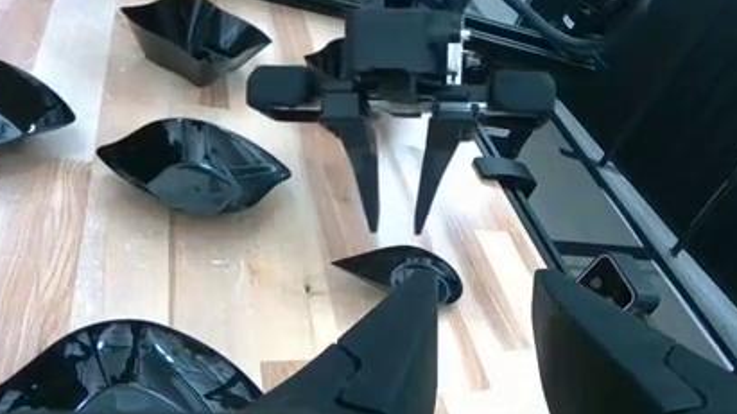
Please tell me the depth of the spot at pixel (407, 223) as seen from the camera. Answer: 17.2in from the camera.
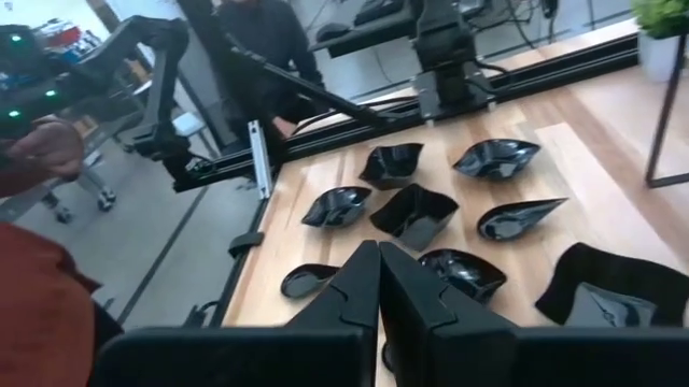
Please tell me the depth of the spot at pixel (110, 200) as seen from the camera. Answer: 125.0in from the camera.
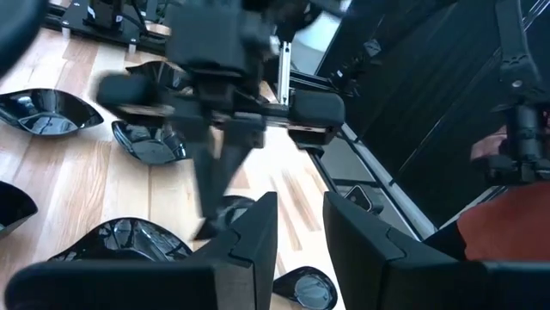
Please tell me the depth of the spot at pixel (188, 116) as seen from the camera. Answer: 8.0in from the camera.
